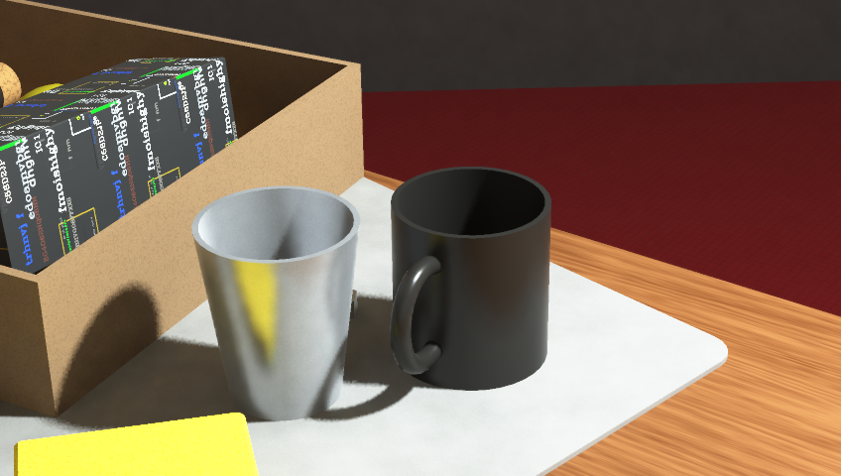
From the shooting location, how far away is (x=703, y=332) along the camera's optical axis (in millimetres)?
866

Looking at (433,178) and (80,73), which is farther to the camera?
(80,73)

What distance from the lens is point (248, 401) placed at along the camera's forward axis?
2.620 feet

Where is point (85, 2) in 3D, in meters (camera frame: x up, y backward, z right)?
(0.460, -3.251, -0.653)

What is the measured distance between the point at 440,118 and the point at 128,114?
7.705ft

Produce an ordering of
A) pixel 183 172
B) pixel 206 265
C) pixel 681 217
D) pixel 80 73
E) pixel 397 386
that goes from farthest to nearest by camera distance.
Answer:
pixel 681 217 → pixel 80 73 → pixel 183 172 → pixel 397 386 → pixel 206 265

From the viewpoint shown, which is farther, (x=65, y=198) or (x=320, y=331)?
(x=65, y=198)

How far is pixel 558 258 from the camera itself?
37.24 inches

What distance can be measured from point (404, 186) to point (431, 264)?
0.062m

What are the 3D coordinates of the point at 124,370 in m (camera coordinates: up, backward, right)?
(-0.067, -0.841, -0.149)

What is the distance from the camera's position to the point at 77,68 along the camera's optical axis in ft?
3.630

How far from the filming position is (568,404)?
31.84 inches

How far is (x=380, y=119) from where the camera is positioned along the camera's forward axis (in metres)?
3.236

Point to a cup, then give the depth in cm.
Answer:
[280,300], 75.8 cm

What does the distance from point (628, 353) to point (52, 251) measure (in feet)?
0.981

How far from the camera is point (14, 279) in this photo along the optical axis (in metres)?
0.776

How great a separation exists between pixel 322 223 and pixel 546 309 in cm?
12.0

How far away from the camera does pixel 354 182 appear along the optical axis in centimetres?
102.8
